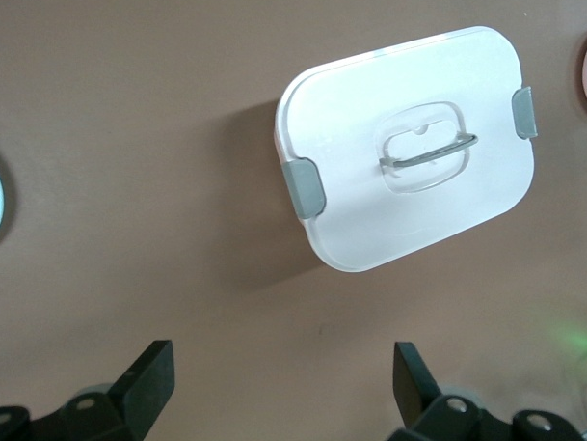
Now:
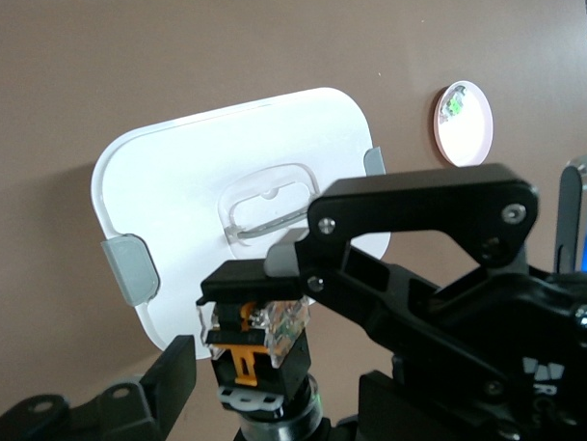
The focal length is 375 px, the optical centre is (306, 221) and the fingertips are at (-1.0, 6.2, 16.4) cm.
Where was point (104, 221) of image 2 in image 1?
[286, 146]
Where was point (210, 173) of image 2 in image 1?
[370, 108]
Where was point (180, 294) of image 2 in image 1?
[341, 213]
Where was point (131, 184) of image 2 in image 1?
[309, 115]
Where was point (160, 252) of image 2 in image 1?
[327, 175]
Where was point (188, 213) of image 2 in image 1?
[351, 143]
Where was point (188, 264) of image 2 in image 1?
[349, 188]
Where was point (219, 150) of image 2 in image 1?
[379, 87]
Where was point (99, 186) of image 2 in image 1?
[284, 116]
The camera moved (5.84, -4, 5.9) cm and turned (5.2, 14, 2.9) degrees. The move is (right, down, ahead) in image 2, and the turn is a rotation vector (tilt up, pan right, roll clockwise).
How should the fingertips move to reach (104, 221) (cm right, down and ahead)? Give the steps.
In image 1: (286, 146)
Lens distortion: small
With the camera's turn undone = (286, 146) rotated by (-5.2, -14, -2.9) degrees = (189, 182)
Parallax in x = 189 − 104 = 85 px
Pixels from centre = 189 − 306 = -117 px
Depth = (focal length × move right − pixels from centre × move ahead) / parallax = (375 × 5.84 − (-117) × 5.9) / 85 = (2190 − (-690.3)) / 85 = 2880.3 / 85 = 33.9 cm
Right of the camera = (x − centre x) × depth / focal length = (104 − 306) × 33.9 / 375 = -18.3 cm
Down from the camera = (y − centre y) × depth / focal length = (221 − 221) × 33.9 / 375 = 0.0 cm
Offset = (right, down, depth) − fingertips = (-18.3, 0.0, 33.9) − (-1.0, 6.2, 16.4) = (-17.3, -6.2, 17.5) cm
Would closing now pinch that exact spot? no
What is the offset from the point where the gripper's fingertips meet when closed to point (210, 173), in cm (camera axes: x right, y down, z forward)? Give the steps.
In image 1: (370, 108)
Lens distortion: small
With the camera's turn undone = (370, 108) rotated by (-5.2, -14, -2.9) degrees = (273, 145)
Parallax in x = 273 − 210 = 63 px
Pixels from centre = 273 − 306 = -33 px
Depth = (focal length × move right − pixels from centre × move ahead) / parallax = (375 × 5.84 − (-33) × 5.9) / 63 = (2190 − (-194.7)) / 63 = 2384.7 / 63 = 37.9 cm
Right of the camera = (x − centre x) × depth / focal length = (210 − 306) × 37.9 / 375 = -9.7 cm
Down from the camera = (y − centre y) × depth / focal length = (173 − 221) × 37.9 / 375 = -4.9 cm
Offset = (right, down, depth) − fingertips = (-9.7, -4.9, 37.9) − (-1.0, 6.2, 16.4) = (-8.7, -11.1, 21.5) cm
Would closing now pinch that exact spot? no
